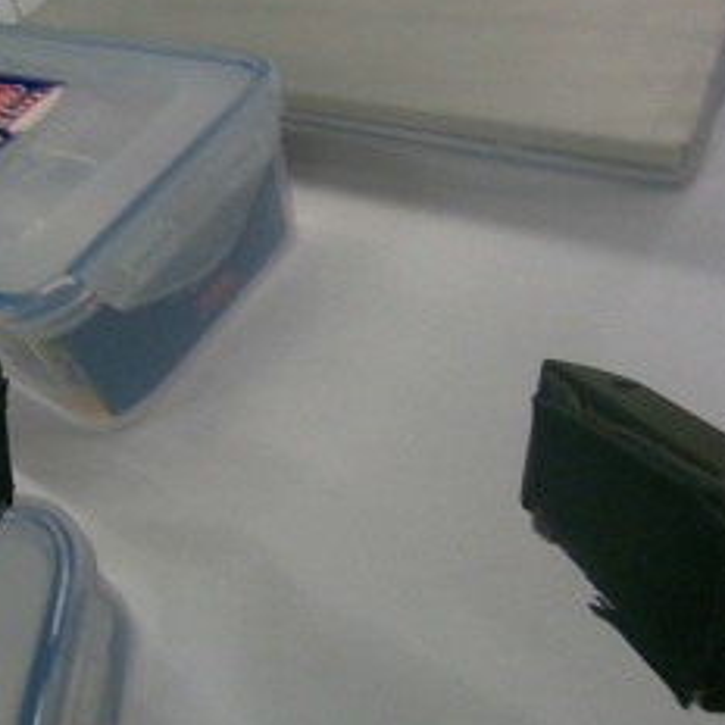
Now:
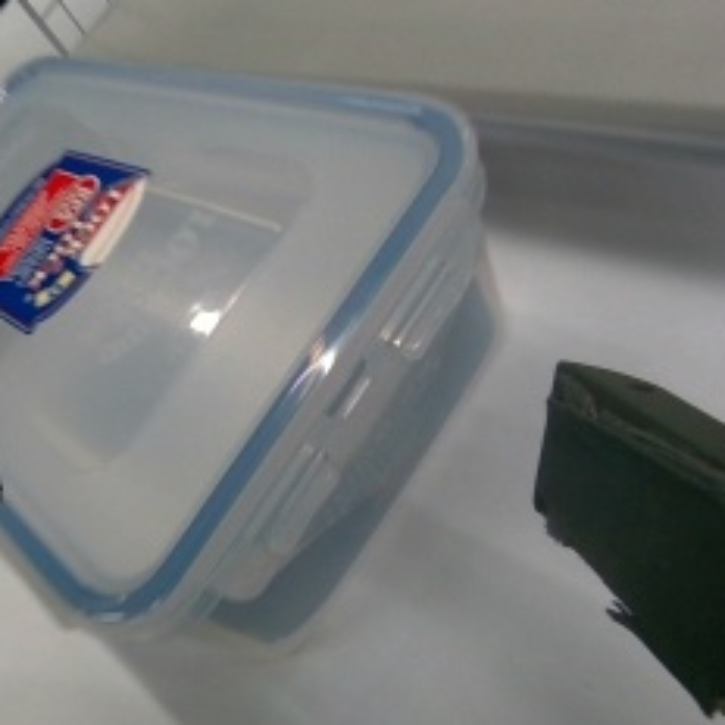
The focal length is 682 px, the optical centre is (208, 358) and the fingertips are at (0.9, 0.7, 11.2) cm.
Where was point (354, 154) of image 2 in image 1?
[205, 77]
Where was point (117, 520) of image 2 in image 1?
[25, 255]
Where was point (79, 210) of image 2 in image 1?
[8, 104]
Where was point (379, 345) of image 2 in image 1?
[209, 173]
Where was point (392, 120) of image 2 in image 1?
[230, 64]
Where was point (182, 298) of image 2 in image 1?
[82, 148]
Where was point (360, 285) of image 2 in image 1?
[200, 138]
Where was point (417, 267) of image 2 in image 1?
[235, 134]
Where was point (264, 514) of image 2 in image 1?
[130, 253]
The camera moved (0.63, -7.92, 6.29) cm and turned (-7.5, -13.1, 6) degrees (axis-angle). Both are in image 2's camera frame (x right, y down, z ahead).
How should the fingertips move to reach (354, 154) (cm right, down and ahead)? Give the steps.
In image 1: (205, 77)
Lens distortion: small
Corrected for the turn = (205, 77) rotated by (7.5, 13.1, -6) degrees = (331, -48)
Parallax in y = -48 - 154 = -202 px
Pixels from centre = -48 - 358 = -406 px
Depth = (focal length * move down - pixels from centre * move ahead) / parallax = (682 * (-7.92) - (-406) * 6.29) / (-202) = (-5401.44 - (-2553.74)) / (-202) = -2847.7 / (-202) = 14.1 cm
Right of the camera = (x - centre x) * depth / focal length = (354 - 208) * 14.1 / 682 = 3.0 cm
Down from the camera = (y - centre y) * depth / focal length = (154 - 358) * 14.1 / 682 = -4.2 cm
From the fingertips = (right, down, depth) - fingertips = (3.0, -4.2, 14.1) - (0.9, 0.7, 11.2) = (2.1, -4.9, 2.9) cm
If I closed now, would that point be between the fingertips? no
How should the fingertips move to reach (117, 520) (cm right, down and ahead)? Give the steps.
In image 1: (25, 255)
Lens distortion: small
Corrected for the turn = (25, 255) rotated by (7.5, 13.1, -6) degrees = (168, 178)
Parallax in y = 178 - 520 = -342 px
Pixels from centre = 178 - 358 = -180 px
Depth = (focal length * move down - pixels from centre * move ahead) / parallax = (682 * (-7.92) - (-180) * 6.29) / (-342) = (-5401.44 - (-1132.2)) / (-342) = -4269.24 / (-342) = 12.5 cm
Right of the camera = (x - centre x) * depth / focal length = (117 - 208) * 12.5 / 682 = -1.7 cm
Down from the camera = (y - centre y) * depth / focal length = (520 - 358) * 12.5 / 682 = 3.0 cm
From the fingertips = (right, down, depth) - fingertips = (-1.7, 3.0, 12.5) - (0.9, 0.7, 11.2) = (-2.6, 2.3, 1.3) cm
If I closed now, would that point be between the fingertips? no
